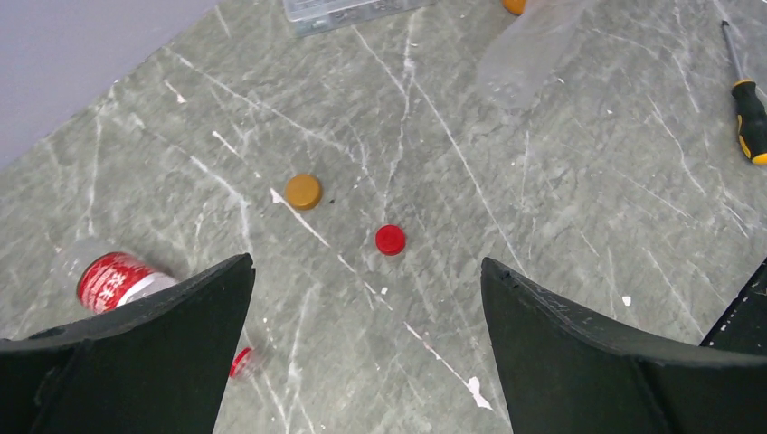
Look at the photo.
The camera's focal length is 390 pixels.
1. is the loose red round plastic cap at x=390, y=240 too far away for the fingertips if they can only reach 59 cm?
No
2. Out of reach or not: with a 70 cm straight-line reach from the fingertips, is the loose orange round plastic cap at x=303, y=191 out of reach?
No
